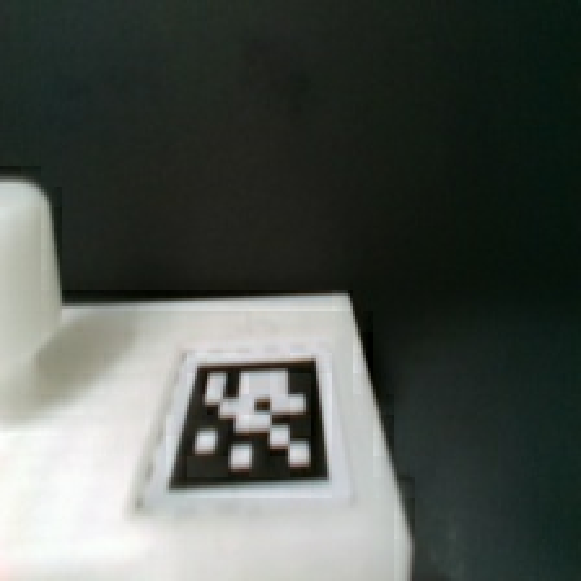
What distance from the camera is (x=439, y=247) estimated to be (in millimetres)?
86

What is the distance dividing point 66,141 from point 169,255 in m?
0.02

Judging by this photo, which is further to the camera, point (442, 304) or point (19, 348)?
point (442, 304)

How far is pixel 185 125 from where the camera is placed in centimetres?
8.4

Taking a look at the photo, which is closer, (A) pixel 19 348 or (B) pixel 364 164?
(A) pixel 19 348

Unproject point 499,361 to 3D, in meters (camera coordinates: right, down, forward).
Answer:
(0.045, 0.009, 0.090)

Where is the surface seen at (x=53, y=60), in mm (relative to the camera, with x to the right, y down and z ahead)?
(-48, -25, 82)

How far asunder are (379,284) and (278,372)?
30 mm

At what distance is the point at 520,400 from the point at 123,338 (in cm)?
8.4

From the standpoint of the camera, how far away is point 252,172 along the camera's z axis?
8.5 cm

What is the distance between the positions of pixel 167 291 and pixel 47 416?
0.03 meters

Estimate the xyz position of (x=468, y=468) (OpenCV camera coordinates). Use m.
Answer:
(0.040, 0.024, 0.094)

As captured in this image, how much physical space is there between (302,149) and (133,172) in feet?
0.12

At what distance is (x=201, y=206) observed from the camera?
86 mm

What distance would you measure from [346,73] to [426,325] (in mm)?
35

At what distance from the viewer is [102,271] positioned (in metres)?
0.09

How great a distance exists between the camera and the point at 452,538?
3.84 inches

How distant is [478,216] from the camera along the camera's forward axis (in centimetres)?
8.5

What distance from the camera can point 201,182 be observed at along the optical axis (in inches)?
3.36

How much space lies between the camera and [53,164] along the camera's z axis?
8.6 cm
